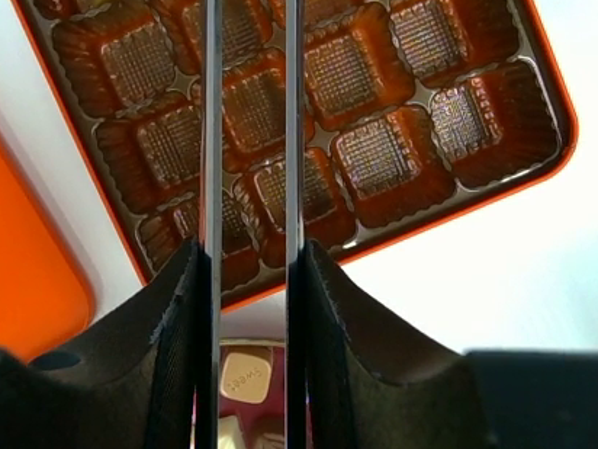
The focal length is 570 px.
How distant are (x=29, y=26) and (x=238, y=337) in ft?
0.56

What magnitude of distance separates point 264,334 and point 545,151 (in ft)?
0.51

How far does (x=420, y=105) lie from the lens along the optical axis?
222 millimetres

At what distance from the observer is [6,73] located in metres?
0.27

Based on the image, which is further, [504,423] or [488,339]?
[488,339]

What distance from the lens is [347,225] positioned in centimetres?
24.5

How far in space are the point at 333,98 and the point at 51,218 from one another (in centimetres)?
15.3

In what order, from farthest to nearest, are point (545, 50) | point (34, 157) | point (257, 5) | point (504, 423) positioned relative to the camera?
1. point (34, 157)
2. point (257, 5)
3. point (545, 50)
4. point (504, 423)

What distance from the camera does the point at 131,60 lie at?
9.24 inches

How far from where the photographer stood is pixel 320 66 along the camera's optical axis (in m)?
0.26

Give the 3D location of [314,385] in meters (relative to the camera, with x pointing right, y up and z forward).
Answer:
(0.003, -0.029, 0.104)

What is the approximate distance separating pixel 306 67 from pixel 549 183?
0.13 m

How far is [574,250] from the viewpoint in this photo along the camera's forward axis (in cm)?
28.7

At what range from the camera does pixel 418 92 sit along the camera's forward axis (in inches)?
8.68

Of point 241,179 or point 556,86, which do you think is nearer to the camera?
point 556,86

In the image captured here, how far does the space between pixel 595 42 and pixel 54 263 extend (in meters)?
0.28

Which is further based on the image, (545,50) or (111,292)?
(111,292)

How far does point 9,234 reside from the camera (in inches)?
11.11

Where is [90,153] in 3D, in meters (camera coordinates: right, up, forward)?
(-0.084, 0.028, 0.222)

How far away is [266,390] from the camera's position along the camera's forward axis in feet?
0.94

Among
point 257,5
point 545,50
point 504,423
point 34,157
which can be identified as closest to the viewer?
point 504,423

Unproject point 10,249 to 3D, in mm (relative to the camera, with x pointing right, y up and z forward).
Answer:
(-147, -13, 284)

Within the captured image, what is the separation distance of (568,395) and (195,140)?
8.77 inches
